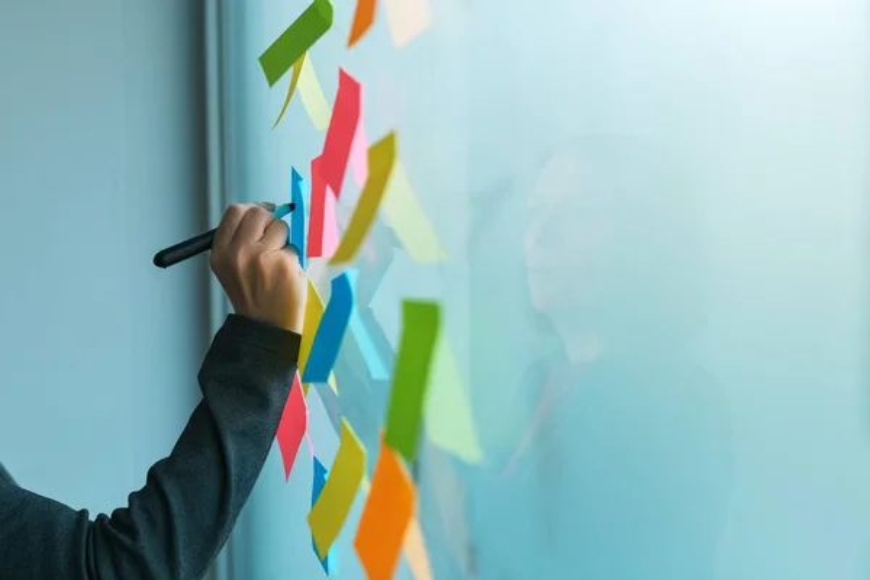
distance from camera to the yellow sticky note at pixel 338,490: 76.2 cm
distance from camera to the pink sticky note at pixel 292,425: 85.8 cm
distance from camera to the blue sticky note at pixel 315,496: 80.9 cm
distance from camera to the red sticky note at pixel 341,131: 75.6 cm
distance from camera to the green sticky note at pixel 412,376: 66.9 cm
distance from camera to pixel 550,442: 59.8 cm
